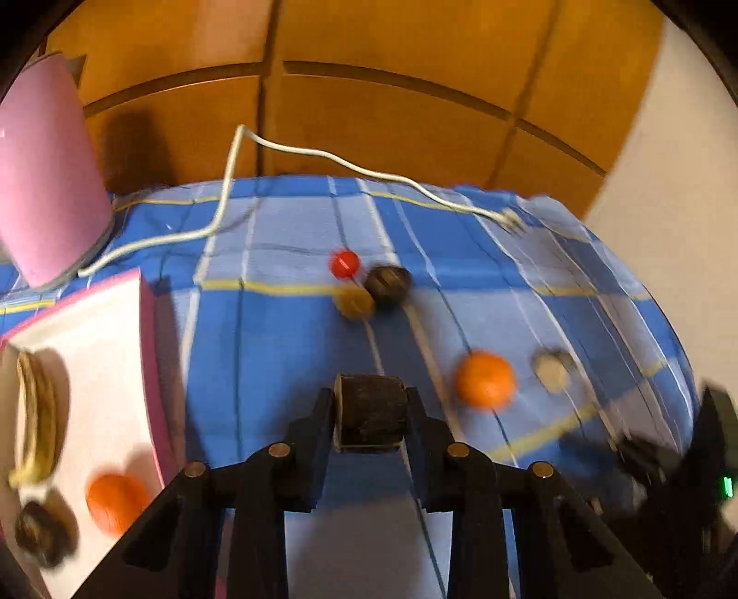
- does the pink tray near x=146, y=350 sit closer to the lens than the surface at x=498, y=363 does
Return a boolean.
- True
- does the surface at x=257, y=238 sit closer to the lens than the surface at x=285, y=161 does
Return a boolean.
- True
- does the surface at x=538, y=182 sit closer to the lens than the surface at x=437, y=354 does
Return a boolean.
- False
- How much distance lies between the pink tray near x=146, y=350 and the surface at x=257, y=238, point to point, in m? Reply in plain English.
- The estimated distance from the surface at x=257, y=238 to the pink tray near x=146, y=350 is 0.150 metres.
- What distance separates the surface at x=178, y=137 from the camera, in m? Reply in plain English.
- The z-distance from the camera to the surface at x=178, y=137 is 0.256 metres.
